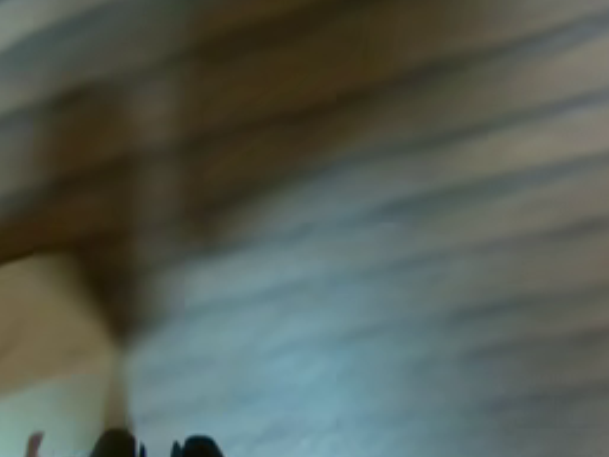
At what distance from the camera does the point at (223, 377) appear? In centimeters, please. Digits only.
12.2
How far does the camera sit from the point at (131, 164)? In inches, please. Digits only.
4.1
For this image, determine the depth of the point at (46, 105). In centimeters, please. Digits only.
10.1
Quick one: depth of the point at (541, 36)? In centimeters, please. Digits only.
9.8
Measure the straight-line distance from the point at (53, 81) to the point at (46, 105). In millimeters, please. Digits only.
4
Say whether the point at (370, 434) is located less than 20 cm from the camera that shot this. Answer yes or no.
Yes.
